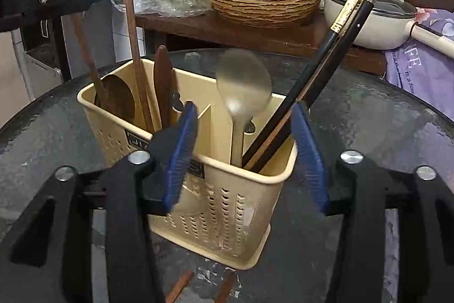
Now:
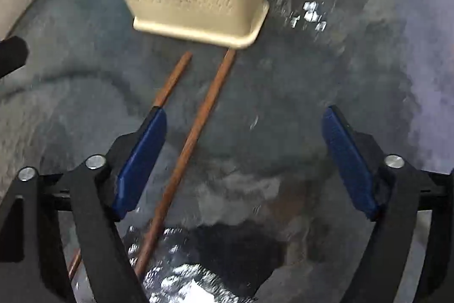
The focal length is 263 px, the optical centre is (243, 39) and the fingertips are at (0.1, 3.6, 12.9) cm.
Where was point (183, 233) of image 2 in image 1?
out of view
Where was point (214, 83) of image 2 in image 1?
[215, 302]
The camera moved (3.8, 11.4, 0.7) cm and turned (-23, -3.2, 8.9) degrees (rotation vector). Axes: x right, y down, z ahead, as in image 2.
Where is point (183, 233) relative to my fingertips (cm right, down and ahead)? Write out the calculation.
Same point in image 1: out of view, so can't triangulate
Estimated depth ≈ 12.0 cm
Right of the camera ≈ -3.5 cm
Down from the camera ≈ 11.4 cm
Offset = (right, down, depth) - fingertips = (-3.5, 11.4, 12.0) - (0.1, 3.6, 12.9) = (-3.6, 7.8, -0.9) cm
Between the fingers? no
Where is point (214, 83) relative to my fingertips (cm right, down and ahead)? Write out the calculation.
Same point in image 1: (215, 302)
Lens distortion: too large to triangulate
Estimated depth ≈ 19.8 cm
Right of the camera = (x - centre x) × depth / focal length = (214 - 243) × 19.8 / 263 = -2.2 cm
Down from the camera = (y - centre y) × depth / focal length = (83 - 39) × 19.8 / 263 = 3.3 cm
Offset = (right, down, depth) - fingertips = (-2.2, 3.3, 19.8) - (0.1, 3.6, 12.9) = (-2.3, -0.3, 6.9) cm
Between the fingers? no
